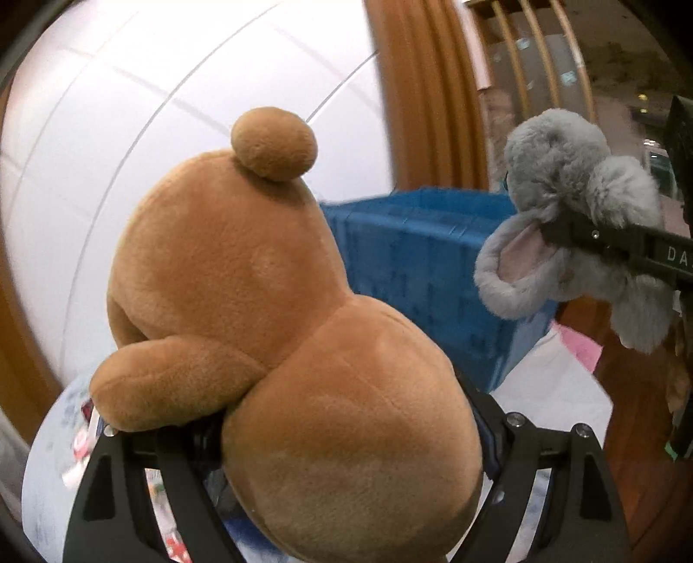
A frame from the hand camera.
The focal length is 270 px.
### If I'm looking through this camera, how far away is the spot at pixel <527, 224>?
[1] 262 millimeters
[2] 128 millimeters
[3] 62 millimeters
[2]

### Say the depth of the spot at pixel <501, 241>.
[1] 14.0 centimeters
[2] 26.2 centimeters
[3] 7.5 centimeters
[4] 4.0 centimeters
[1]

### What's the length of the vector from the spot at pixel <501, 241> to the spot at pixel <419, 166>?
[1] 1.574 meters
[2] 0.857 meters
[2]

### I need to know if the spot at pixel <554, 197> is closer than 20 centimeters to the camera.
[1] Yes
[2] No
[1]

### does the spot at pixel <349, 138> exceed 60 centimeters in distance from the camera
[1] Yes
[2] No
[1]

